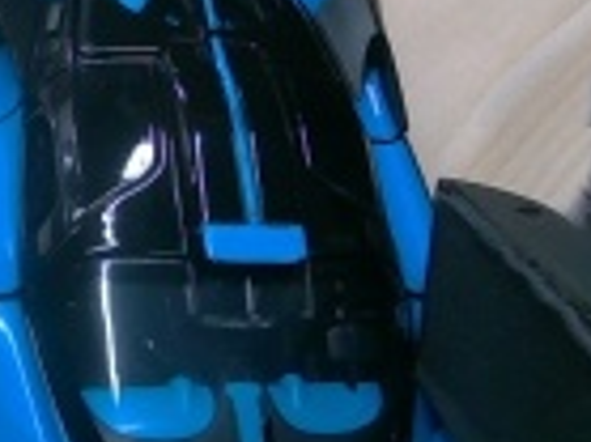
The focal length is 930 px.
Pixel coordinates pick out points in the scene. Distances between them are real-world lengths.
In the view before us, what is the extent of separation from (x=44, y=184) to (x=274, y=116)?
0.087ft

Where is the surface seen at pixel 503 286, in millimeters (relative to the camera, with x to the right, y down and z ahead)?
(17, 6, 84)

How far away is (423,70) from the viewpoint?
174 millimetres

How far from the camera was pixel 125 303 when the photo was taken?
8.6cm

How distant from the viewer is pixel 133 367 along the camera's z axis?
8.4cm

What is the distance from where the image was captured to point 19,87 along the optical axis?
0.312ft

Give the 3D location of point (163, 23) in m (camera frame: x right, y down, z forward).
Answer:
(-0.015, -0.022, 0.103)

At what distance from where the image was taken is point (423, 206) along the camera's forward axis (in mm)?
109

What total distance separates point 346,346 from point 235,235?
0.015 m

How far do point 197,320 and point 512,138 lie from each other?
0.099 meters

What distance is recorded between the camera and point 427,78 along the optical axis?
0.567 feet

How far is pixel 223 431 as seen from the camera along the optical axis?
8.4cm

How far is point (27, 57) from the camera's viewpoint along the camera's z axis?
0.097 metres

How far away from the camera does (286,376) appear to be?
3.49 inches

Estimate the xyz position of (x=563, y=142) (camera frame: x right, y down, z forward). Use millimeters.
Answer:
(46, -14, 175)

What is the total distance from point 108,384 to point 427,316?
1.29 inches
